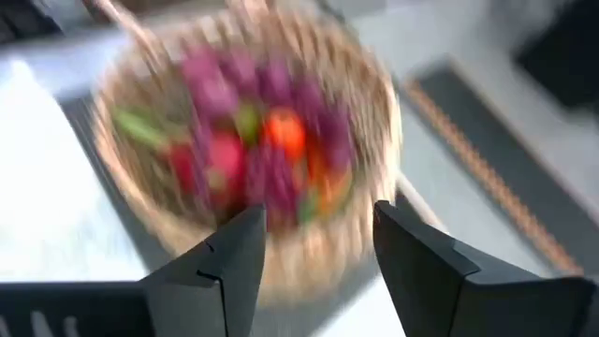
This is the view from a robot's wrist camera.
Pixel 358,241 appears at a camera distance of 24cm.
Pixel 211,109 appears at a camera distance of 33cm.
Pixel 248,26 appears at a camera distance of 34cm.
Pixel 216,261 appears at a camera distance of 6cm.
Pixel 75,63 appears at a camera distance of 49cm.
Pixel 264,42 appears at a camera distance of 37cm.
